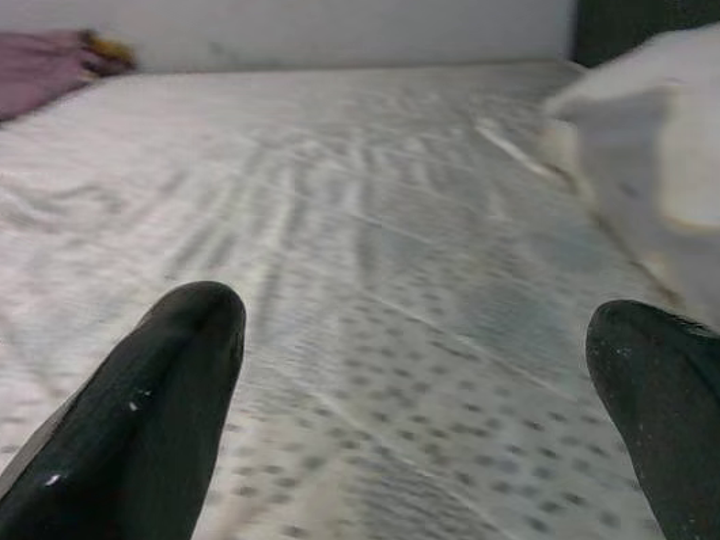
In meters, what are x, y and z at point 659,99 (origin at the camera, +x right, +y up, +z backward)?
(0.237, 0.135, -0.427)

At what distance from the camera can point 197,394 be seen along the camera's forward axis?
8.0 centimetres

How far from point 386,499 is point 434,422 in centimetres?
5.5

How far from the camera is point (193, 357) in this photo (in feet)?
0.255

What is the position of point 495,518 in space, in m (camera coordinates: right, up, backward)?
(0.059, -0.108, -0.235)

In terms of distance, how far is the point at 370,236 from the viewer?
496 millimetres

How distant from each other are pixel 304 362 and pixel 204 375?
0.256m

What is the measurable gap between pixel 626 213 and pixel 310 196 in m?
0.311

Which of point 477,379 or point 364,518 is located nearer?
point 364,518

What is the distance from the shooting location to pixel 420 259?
45.5 centimetres

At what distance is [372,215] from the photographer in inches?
21.34

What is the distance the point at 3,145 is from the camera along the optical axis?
2.748 ft

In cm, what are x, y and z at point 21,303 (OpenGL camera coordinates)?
(-24.9, -2.5, -41.8)

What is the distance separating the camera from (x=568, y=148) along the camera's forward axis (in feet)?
1.922

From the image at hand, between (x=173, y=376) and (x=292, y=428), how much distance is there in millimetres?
228

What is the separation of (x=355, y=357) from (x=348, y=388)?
0.029m

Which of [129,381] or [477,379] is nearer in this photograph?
[129,381]

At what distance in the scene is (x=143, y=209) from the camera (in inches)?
22.73

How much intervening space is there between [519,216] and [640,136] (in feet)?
0.438

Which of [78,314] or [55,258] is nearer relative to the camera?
[78,314]

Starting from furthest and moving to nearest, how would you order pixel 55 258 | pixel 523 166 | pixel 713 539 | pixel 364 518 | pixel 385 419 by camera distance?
pixel 523 166, pixel 55 258, pixel 385 419, pixel 364 518, pixel 713 539

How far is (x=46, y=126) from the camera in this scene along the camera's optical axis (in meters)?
0.925

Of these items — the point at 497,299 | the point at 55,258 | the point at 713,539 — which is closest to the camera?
the point at 713,539
